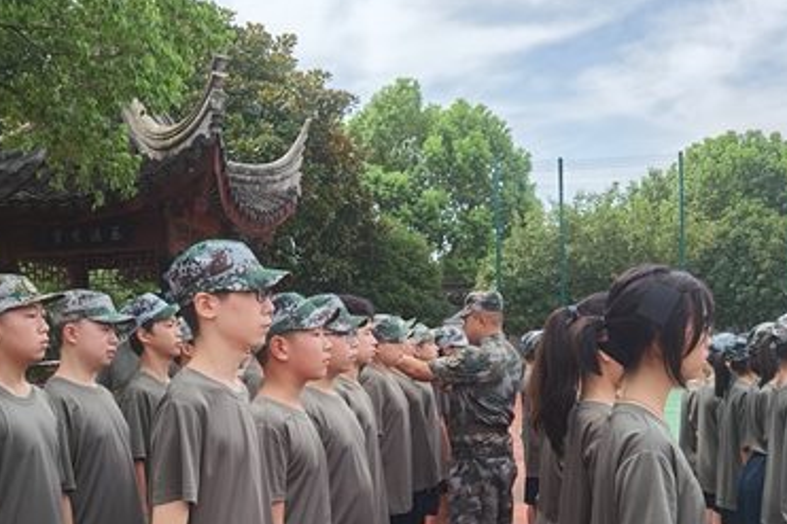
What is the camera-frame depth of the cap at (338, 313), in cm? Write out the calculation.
Opposite edges: (308, 297), (356, 332)
True span across the view ≈ 20.5 cm
Span in the image = √((356 - 308)² + (332 - 297)²) = 59 px
Focal length ≈ 990 px
Distance = focal length · true span / span in the image = 990 · 20.5 / 59 = 344.0 cm
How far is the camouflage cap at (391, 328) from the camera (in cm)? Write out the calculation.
Opposite edges: (374, 331), (409, 331)
True span across the view ≈ 16.8 cm
Span in the image = 409 - 374 = 35 px
Distance = focal length · true span / span in the image = 990 · 16.8 / 35 = 475.2 cm
